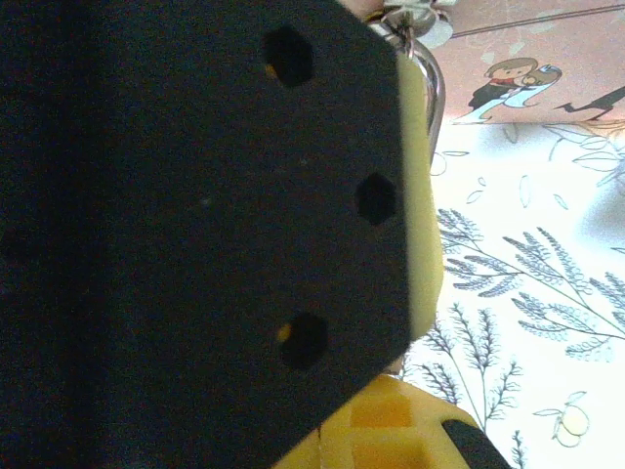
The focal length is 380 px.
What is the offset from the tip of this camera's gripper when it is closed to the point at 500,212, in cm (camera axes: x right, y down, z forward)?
(6.7, -4.4, 4.7)

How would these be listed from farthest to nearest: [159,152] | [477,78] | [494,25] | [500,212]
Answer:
[500,212] > [477,78] > [494,25] > [159,152]

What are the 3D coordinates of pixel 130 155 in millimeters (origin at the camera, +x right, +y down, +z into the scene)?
(-14, -6, 28)

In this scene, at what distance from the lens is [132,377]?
1.14 inches

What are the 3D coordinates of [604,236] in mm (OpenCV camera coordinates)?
(107, 1, 139)

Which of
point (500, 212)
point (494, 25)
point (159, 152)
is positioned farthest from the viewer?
point (500, 212)

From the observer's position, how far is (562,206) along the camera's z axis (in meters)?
0.141

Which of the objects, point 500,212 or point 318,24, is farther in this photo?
point 500,212

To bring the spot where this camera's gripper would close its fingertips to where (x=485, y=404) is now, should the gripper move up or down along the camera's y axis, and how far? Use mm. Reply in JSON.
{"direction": "down", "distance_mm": 21}

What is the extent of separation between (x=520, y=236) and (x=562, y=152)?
0.039m

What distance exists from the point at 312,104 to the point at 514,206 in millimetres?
127

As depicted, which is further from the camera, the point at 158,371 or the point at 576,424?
the point at 576,424

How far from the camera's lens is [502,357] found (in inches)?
5.10

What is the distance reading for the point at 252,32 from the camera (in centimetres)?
3.3

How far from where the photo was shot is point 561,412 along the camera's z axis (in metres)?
0.126

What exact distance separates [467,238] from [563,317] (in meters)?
0.043

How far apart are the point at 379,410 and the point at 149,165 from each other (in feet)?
0.205

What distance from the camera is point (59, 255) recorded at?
0.029 metres

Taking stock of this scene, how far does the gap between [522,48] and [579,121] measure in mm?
65

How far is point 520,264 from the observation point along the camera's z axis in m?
0.136

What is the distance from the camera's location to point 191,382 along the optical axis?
0.101 feet

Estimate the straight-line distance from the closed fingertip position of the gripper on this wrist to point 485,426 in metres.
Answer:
0.070

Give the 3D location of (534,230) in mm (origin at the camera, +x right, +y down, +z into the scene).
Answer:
(81, -2, 139)

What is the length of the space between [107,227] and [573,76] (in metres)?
0.140

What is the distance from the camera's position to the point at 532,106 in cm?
13.5

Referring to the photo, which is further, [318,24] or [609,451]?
[609,451]

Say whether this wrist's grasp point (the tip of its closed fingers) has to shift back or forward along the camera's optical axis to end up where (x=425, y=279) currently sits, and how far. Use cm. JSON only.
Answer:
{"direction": "back", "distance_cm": 4.5}
